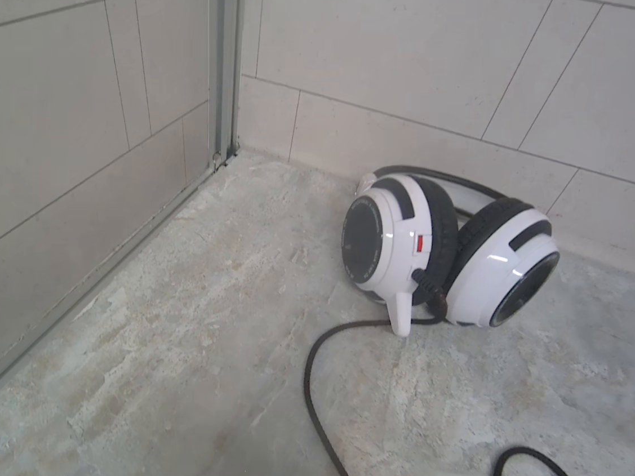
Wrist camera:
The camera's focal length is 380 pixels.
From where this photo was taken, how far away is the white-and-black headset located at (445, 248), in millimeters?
291 millimeters.
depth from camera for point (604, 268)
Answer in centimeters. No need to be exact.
46 centimeters.
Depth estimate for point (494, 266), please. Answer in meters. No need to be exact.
0.29 meters.
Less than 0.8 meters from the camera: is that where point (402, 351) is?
Yes.
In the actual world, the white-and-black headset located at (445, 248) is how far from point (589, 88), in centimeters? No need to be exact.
24 centimeters.
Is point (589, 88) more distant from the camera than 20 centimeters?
Yes.
